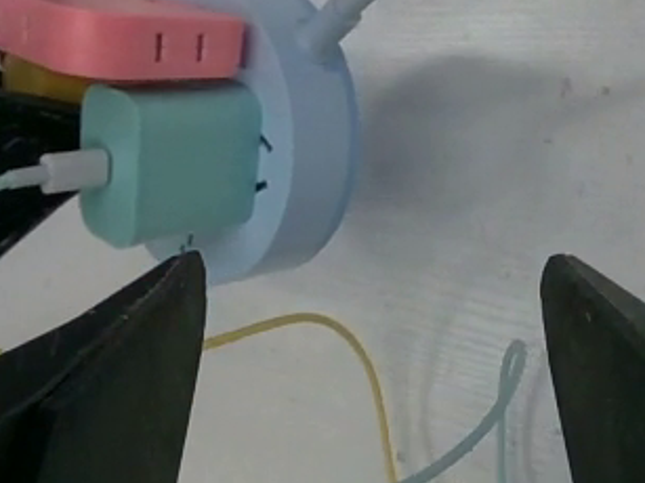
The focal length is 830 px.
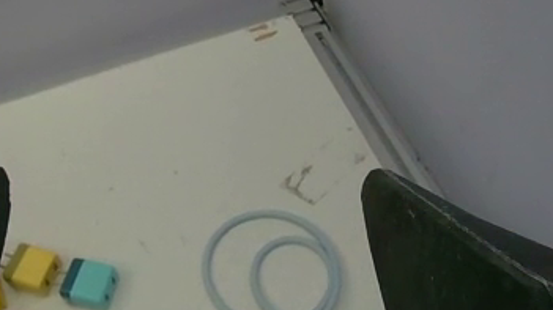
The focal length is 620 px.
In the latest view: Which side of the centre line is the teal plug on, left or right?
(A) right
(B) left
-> B
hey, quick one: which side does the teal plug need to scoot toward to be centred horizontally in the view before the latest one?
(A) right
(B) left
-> A
